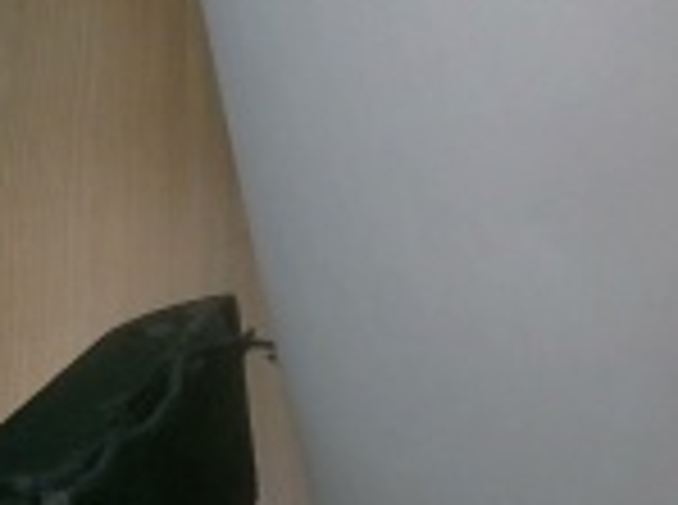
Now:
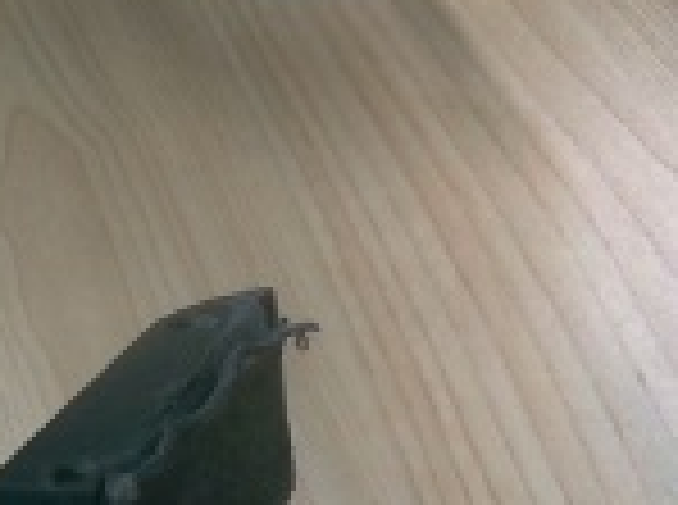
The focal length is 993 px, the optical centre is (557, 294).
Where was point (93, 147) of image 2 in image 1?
hidden
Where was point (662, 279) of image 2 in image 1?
out of view
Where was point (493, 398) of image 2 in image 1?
out of view
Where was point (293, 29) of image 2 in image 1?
hidden
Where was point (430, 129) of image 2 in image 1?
out of view
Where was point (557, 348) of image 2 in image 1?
out of view
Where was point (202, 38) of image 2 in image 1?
hidden
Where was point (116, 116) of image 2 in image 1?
hidden
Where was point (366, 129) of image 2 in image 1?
out of view
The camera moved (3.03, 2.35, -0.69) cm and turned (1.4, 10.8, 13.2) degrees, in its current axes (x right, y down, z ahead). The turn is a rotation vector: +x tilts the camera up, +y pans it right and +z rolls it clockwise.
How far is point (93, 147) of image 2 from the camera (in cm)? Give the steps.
Same point in image 1: hidden, so can't triangulate
Depth ≈ 23.1 cm
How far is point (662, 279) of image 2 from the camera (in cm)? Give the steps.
Same point in image 1: out of view, so can't triangulate
Depth ≈ 19.9 cm
